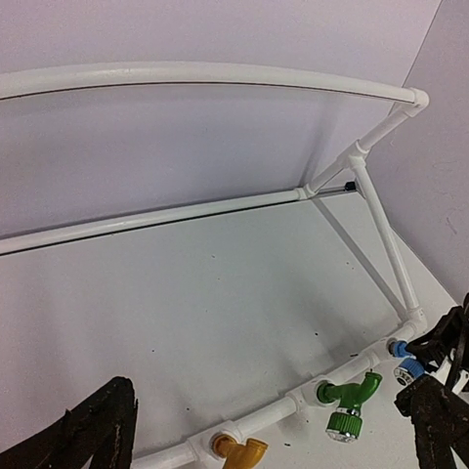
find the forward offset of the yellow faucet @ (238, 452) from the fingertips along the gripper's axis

Looks like 8 centimetres.

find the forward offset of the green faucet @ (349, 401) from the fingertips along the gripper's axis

Looks like 16 centimetres.

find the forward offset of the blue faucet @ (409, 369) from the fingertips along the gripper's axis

Looks like 22 centimetres.

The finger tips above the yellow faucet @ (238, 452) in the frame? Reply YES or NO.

YES.

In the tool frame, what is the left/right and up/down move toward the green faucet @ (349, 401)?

Shift 8 centimetres right and 23 centimetres down.

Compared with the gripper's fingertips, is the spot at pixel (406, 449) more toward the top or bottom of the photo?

The spot at pixel (406, 449) is nearer the bottom of the photo than the gripper's fingertips.

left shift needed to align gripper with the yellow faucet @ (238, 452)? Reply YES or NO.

YES

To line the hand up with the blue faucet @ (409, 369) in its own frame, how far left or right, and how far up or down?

Go 18 centimetres right and 26 centimetres down.

